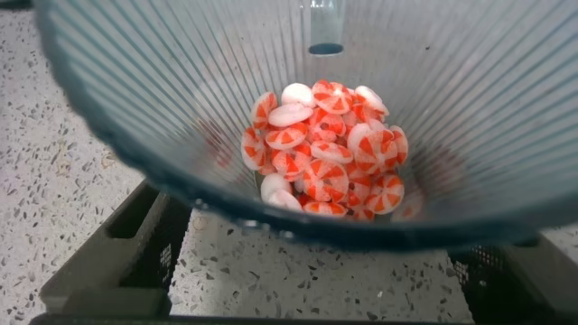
[request] Could you work out the distance between the point at (534,278) and the point at (331,150)?
(A) 16.7 cm (B) 7.0 cm (C) 10.8 cm (D) 25.9 cm
[reply] (B) 7.0 cm
[request] Depth to the point at (331,150), please.
(A) 6.5 cm (B) 11.5 cm
[reply] (B) 11.5 cm
[request] Which is farther out, the point at (319,154) or the point at (534,278)?
(A) the point at (534,278) (B) the point at (319,154)
[reply] (B) the point at (319,154)
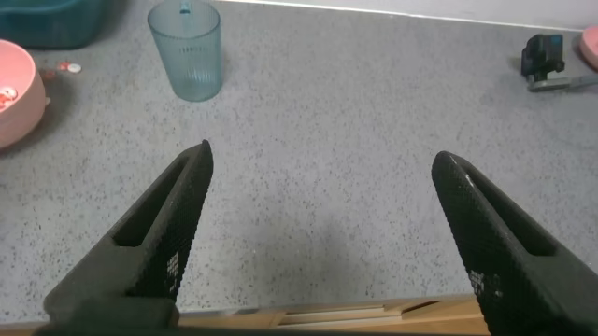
[request] Could you work out the distance between the point at (537,273) and the point at (533,83)?
(A) 126.2 cm (B) 63.0 cm (C) 31.4 cm
[reply] (B) 63.0 cm
[request] Depth to the point at (533,83), please.
(A) 8.0 cm (B) 54.4 cm (C) 28.6 cm (D) 15.1 cm
[reply] (B) 54.4 cm
[request] Which is farther out, the point at (35,142) or the point at (543,244)?
(A) the point at (35,142) (B) the point at (543,244)
[reply] (A) the point at (35,142)
